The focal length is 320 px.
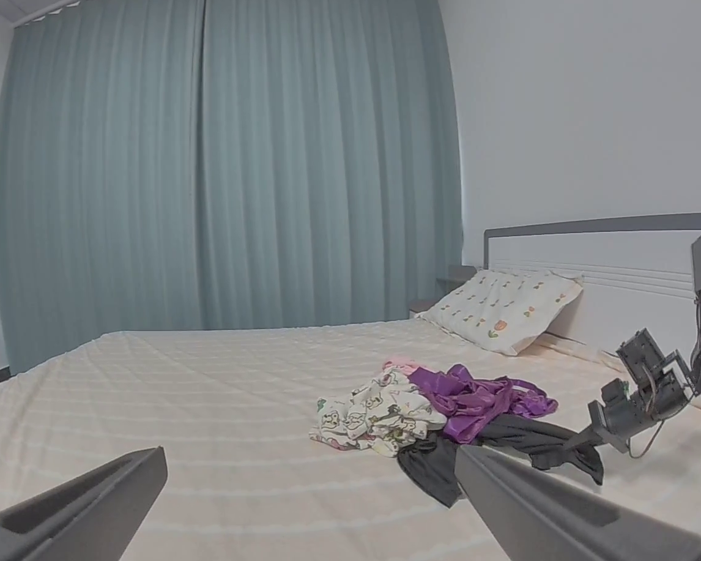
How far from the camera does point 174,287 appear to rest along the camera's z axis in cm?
173.1

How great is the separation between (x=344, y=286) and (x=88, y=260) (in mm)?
1673

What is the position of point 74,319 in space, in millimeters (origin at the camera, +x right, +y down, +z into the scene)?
(-1851, 243, 1652)

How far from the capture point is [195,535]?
1.026 ft

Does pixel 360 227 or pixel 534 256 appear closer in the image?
pixel 534 256

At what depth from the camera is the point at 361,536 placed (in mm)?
343

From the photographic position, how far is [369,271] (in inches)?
75.39

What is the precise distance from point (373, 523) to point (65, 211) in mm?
2399

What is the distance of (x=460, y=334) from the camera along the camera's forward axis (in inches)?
48.90

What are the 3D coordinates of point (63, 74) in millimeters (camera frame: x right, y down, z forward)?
(-1958, -1520, 1463)

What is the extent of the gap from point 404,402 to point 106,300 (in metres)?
2.011

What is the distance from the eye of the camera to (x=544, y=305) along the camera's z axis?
1032mm

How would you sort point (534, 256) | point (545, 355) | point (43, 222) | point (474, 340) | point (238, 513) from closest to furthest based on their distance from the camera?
point (238, 513)
point (545, 355)
point (474, 340)
point (534, 256)
point (43, 222)

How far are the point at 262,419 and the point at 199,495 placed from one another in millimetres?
256

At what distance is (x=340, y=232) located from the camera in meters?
1.865

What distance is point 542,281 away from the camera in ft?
3.655

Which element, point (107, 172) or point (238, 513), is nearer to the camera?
point (238, 513)

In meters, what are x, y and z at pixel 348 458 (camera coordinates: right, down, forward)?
(0.003, 0.315, 0.517)

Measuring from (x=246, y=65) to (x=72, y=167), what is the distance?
1.327m

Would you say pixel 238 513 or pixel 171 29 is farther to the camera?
pixel 171 29

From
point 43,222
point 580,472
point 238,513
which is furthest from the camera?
point 43,222

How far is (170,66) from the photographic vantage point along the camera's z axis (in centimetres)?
161.1

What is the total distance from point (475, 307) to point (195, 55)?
217.3cm
